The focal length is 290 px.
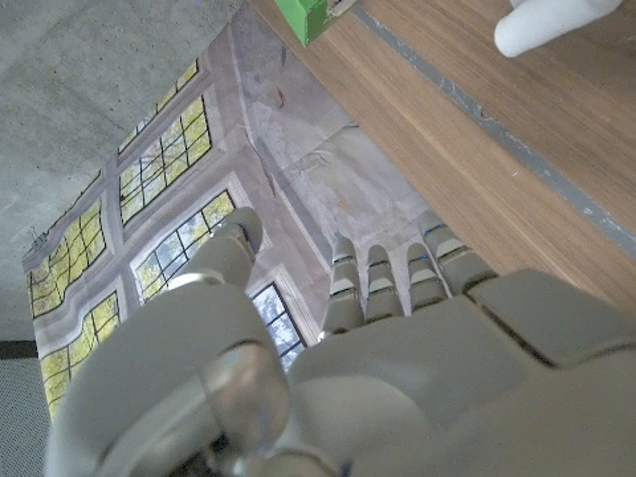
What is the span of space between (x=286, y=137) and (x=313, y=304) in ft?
1.084

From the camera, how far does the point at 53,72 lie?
76.8cm

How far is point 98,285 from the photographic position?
28.13 inches

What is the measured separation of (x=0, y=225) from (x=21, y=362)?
656 mm

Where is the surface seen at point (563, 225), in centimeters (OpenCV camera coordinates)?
(20.5, -1.0, 23.4)

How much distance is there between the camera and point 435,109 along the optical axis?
30.1 centimetres

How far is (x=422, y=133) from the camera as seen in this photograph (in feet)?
1.191

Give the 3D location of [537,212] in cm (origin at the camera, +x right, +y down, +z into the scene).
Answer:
(19.8, -2.1, 25.4)

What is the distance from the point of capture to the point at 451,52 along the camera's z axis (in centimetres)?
23.0

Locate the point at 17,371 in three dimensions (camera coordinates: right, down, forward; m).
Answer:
(-1.221, 0.503, 1.272)

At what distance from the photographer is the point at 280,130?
25.15 inches

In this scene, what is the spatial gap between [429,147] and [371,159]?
0.204 metres

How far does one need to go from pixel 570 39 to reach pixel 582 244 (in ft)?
0.501

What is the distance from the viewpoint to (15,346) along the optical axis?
129.2 cm

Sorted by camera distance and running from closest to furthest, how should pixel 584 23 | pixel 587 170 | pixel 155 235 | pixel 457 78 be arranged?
pixel 584 23 < pixel 587 170 < pixel 457 78 < pixel 155 235

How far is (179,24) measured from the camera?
81.8 cm

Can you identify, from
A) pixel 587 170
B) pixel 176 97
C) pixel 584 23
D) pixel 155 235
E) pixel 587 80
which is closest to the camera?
pixel 584 23

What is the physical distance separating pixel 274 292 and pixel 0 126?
0.837 metres

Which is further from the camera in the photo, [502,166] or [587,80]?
[502,166]

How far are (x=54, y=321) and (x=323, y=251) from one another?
2.383 ft

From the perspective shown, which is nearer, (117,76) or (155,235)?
(155,235)

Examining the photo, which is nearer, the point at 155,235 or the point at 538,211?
the point at 538,211

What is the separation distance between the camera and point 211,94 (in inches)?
29.47
